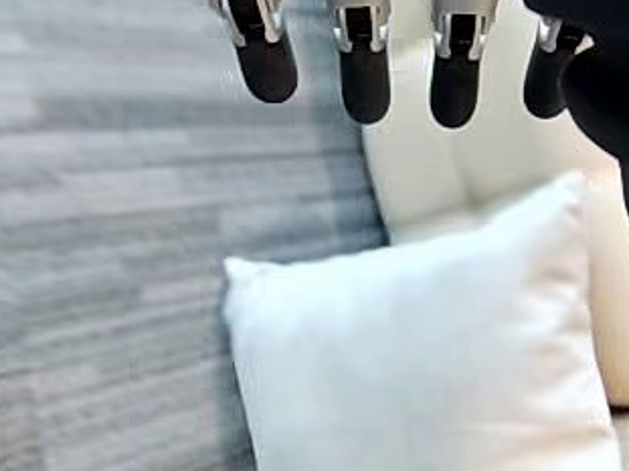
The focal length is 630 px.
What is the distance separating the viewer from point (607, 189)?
18.34 inches

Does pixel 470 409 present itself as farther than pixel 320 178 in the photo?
No

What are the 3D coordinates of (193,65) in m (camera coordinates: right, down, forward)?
(-0.129, -0.186, 0.727)

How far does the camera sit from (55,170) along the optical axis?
0.643 m

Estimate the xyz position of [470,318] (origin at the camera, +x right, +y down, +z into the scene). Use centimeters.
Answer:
(11.4, 6.1, 45.5)

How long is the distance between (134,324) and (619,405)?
44.9 cm

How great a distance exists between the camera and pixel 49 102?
65.2cm

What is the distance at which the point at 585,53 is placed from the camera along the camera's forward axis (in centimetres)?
6.1

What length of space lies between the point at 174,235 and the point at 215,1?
545 millimetres

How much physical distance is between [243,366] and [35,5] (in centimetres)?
40.5

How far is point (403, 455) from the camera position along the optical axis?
500 millimetres

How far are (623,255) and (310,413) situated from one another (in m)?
0.303

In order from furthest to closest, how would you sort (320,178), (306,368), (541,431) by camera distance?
1. (320,178)
2. (306,368)
3. (541,431)

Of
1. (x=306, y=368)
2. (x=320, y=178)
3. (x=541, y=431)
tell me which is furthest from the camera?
(x=320, y=178)

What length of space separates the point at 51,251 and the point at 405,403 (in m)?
0.355

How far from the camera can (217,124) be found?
2.391 ft

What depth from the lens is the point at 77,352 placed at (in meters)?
0.622

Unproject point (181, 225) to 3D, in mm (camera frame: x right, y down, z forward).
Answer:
(-135, -10, 691)

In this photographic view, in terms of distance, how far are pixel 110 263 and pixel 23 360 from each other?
112 millimetres

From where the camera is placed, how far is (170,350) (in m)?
0.662

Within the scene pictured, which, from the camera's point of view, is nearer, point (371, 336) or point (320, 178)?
point (371, 336)

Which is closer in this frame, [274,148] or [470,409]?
[470,409]

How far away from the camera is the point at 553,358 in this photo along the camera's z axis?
42.8cm
